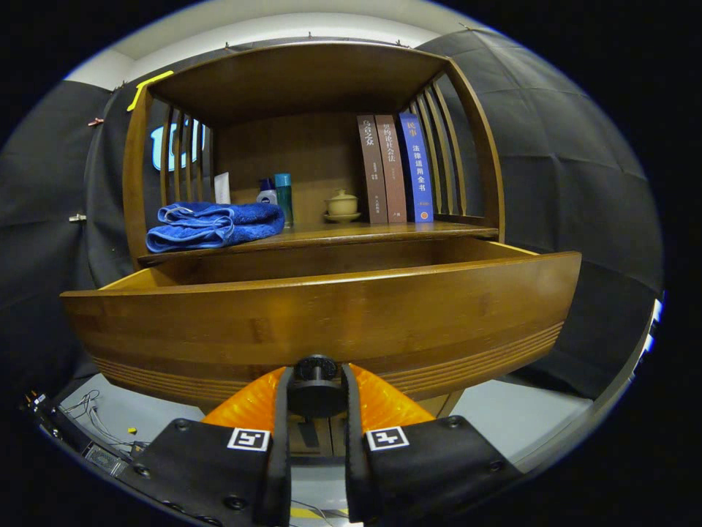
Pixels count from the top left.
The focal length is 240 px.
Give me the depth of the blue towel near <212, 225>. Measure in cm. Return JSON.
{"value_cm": 27.0}

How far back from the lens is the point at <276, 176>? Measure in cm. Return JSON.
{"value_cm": 48.8}

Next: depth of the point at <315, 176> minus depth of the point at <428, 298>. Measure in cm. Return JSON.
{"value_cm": 42.9}

